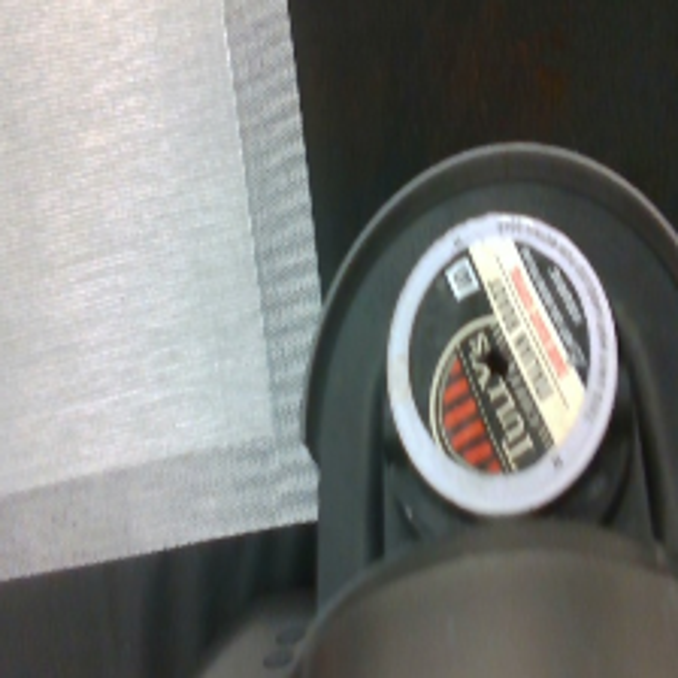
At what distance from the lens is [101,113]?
1.635 feet

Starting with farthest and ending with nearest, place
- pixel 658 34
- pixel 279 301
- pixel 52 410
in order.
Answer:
pixel 52 410, pixel 279 301, pixel 658 34

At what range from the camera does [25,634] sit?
53.3cm

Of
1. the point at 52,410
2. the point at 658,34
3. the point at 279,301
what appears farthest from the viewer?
the point at 52,410

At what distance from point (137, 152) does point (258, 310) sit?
107 millimetres

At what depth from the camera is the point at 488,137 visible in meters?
0.447

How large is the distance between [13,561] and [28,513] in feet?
0.088

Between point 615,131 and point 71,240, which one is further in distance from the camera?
point 71,240

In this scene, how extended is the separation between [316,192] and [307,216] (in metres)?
0.012

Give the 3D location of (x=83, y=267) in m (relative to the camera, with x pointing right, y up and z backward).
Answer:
(-0.181, 0.033, -0.509)

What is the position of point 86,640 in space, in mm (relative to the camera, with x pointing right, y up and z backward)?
(-183, -139, -522)

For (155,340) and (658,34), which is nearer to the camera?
(658,34)

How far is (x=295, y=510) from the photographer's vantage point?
48.5 centimetres

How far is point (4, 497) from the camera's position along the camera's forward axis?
1.745ft

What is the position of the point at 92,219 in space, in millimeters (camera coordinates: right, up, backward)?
(-174, 54, -505)

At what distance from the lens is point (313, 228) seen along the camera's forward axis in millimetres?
473

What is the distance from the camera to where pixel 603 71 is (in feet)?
1.417

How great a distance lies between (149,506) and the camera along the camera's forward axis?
50.8 centimetres

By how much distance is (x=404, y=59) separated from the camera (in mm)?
455

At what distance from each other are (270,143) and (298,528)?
16.7 centimetres

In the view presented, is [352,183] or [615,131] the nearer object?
[615,131]

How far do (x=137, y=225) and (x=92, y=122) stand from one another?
5.5 centimetres
